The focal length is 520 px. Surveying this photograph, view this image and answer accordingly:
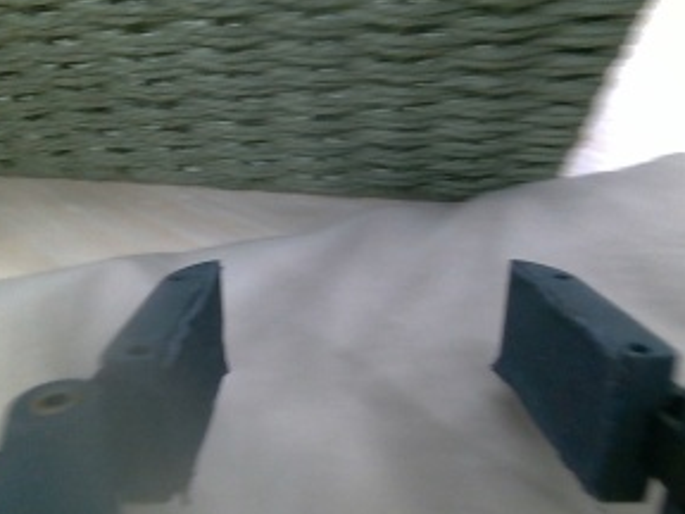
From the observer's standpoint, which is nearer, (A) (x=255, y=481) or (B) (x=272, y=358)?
(A) (x=255, y=481)

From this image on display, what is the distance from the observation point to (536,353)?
92 mm

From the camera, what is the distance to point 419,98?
0.155m

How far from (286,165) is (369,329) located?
0.230 feet

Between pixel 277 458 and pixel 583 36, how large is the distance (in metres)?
0.131

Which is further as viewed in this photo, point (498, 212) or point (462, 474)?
point (498, 212)

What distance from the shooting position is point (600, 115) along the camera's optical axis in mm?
221

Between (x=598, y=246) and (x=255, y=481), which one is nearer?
(x=255, y=481)

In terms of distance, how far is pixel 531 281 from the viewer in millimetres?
94

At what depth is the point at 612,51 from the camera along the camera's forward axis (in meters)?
0.138

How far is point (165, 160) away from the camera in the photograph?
0.623 feet

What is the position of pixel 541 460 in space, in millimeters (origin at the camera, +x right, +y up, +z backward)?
(38, -39, -99)

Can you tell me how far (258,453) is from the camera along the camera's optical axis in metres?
0.115

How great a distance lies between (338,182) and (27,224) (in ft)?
0.402

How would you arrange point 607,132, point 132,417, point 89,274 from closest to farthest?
point 132,417
point 89,274
point 607,132

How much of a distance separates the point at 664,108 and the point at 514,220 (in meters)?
0.106

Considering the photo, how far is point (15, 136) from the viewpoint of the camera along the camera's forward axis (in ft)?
0.613

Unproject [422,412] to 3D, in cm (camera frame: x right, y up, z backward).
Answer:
(2.0, -4.0, -13.2)

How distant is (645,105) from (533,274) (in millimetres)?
171

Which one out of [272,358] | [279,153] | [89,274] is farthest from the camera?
[279,153]

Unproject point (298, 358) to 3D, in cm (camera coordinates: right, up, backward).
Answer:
(-1.2, -2.8, -14.3)

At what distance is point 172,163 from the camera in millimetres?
191

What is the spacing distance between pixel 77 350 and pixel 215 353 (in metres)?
0.059
